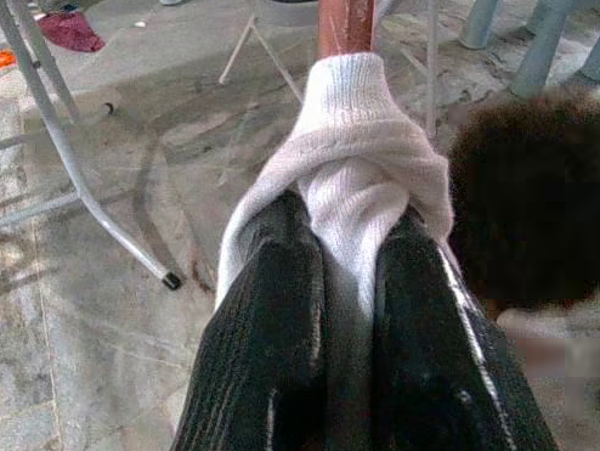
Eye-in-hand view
Q1. Between pixel (101, 331) and pixel (56, 443), how far is it in cm? Digits only.
A1. 18.6

Q2. Tell me how far into the scene pixel (0, 423) sits, measured from the camera. (Unit: cm) Digits only.
A2. 80.4

Q3. Say the depth of pixel (101, 331). (Unit: cm) Digits only.
A3. 89.4

Q4. In this picture, how far from the camera is pixel (75, 304) in cm? Digits only.
A4. 92.5

Q5. the depth at pixel (323, 23) in cm? Digits only.
A5. 9.3

Q6. What's the camera depth reading for pixel (391, 170) in cm? Digits only.
A6. 8.3

